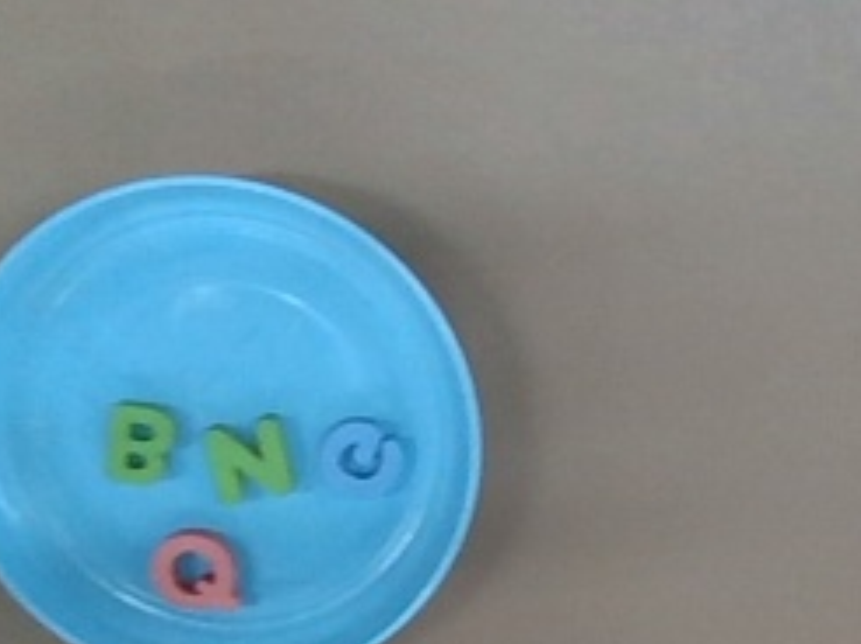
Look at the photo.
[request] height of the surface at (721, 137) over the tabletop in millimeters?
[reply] 0mm
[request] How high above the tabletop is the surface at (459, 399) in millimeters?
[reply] 20mm
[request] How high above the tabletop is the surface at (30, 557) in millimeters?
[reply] 19mm
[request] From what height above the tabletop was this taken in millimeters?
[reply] 521mm
